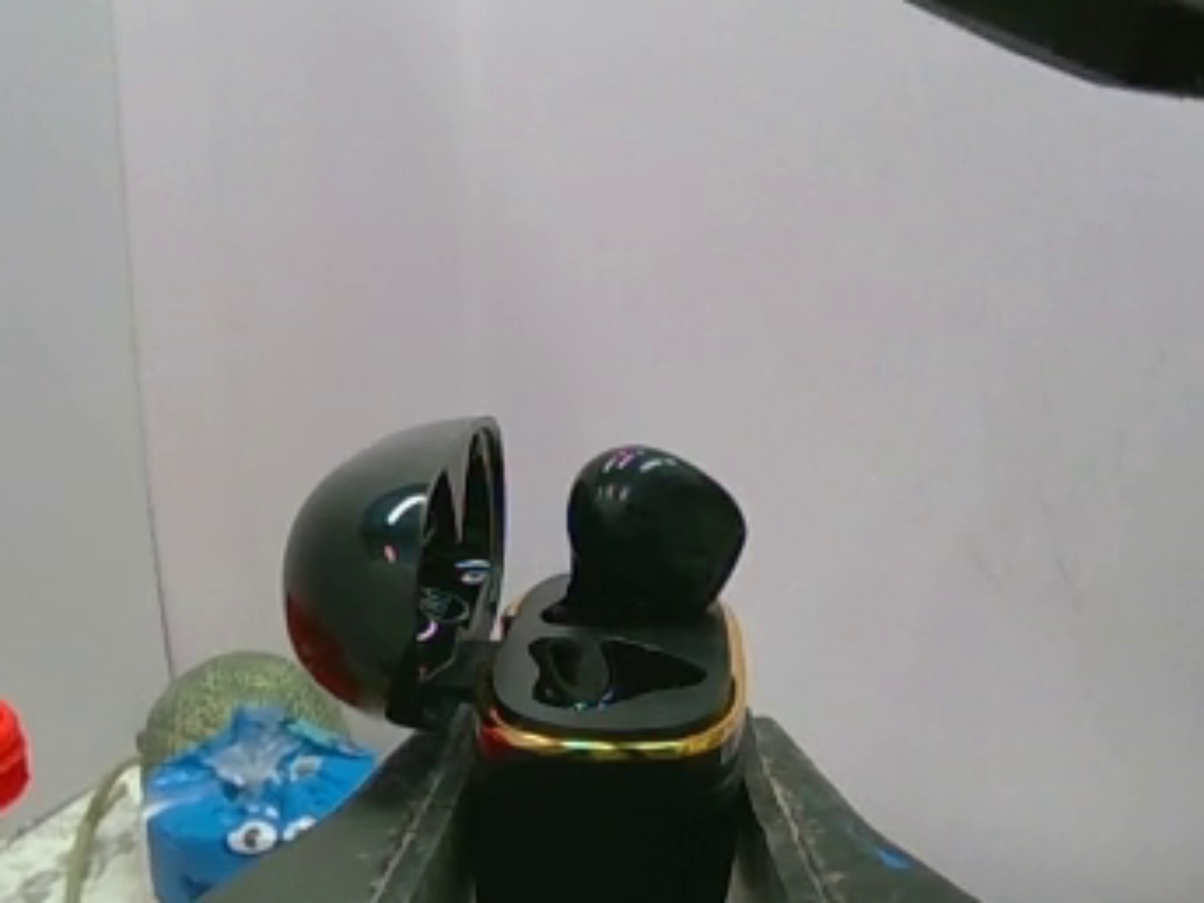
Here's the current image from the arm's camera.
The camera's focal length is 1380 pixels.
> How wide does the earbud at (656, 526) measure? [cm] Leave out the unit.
1.6
